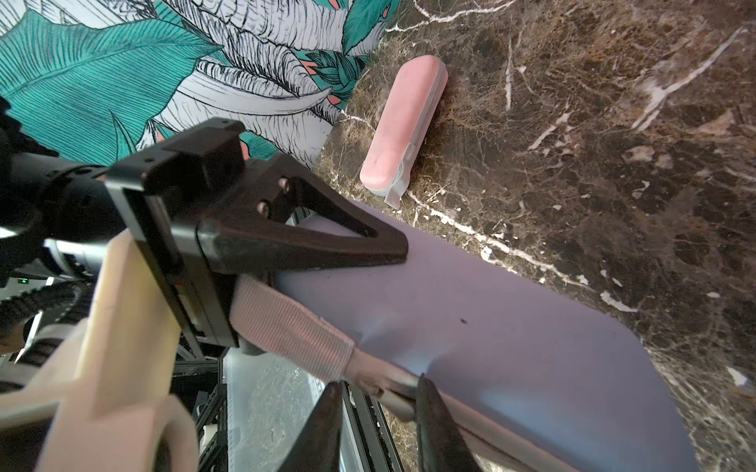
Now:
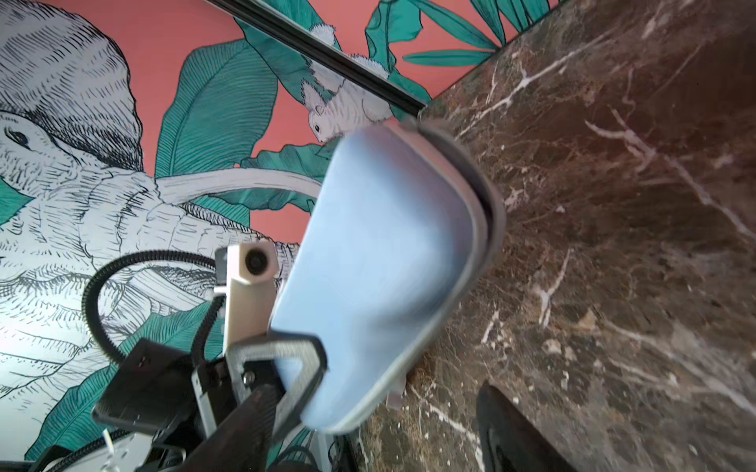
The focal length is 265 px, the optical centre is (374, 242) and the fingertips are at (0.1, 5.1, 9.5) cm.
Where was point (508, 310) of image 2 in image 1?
[587, 112]
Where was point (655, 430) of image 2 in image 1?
[747, 237]
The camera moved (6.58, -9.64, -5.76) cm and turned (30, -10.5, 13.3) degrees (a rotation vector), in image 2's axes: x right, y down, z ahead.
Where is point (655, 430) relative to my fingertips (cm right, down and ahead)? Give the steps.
In image 1: (747, 237)
Lens distortion: small
With the camera's turn undone = (747, 237) rotated by (-30, 10.5, -13.3) degrees = (970, 273)
Disparity in x = 970 - 655 = 315 px
Pixels from centre = 970 - 374 = 596 px
Depth = (focal length · move right - pixels from centre · move ahead) / disparity = (265 · 6.58 - 596 · (-5.76)) / 315 = (1743.7 - (-3432.96)) / 315 = 5176.66 / 315 = 16.4 cm
Right of the camera ≈ 17.5 cm
Down from the camera ≈ 10.9 cm
Offset = (right, down, depth) - fingertips = (17.5, 10.9, 16.4) - (0.1, 5.1, 9.5) = (17.4, 5.8, 6.9) cm
If I closed now, would that point be between the fingertips? no
